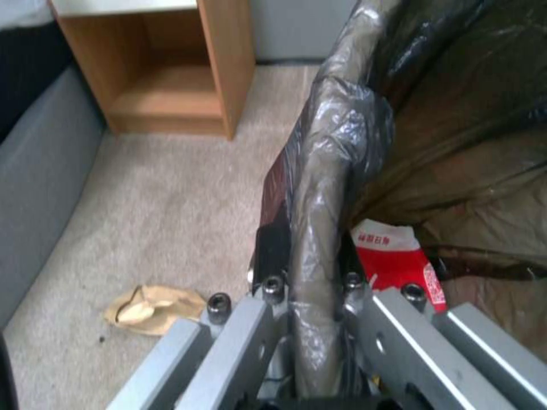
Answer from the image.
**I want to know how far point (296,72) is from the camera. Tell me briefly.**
Maybe 97.5 cm.

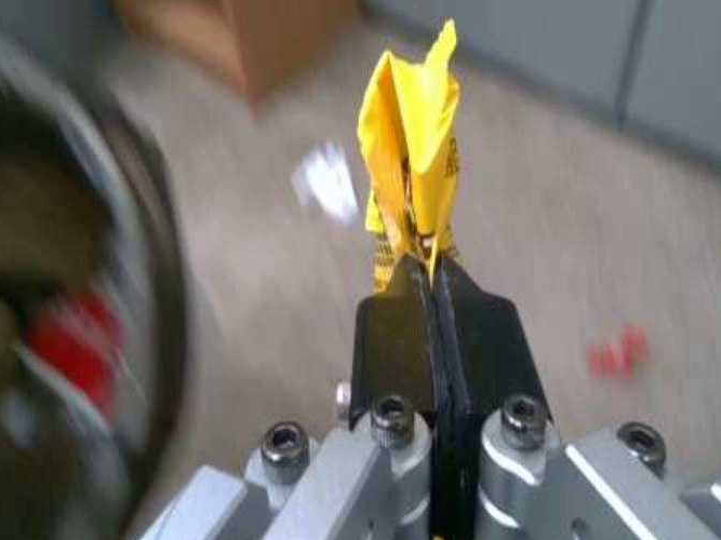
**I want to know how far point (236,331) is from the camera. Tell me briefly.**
Maybe 76.6 cm.

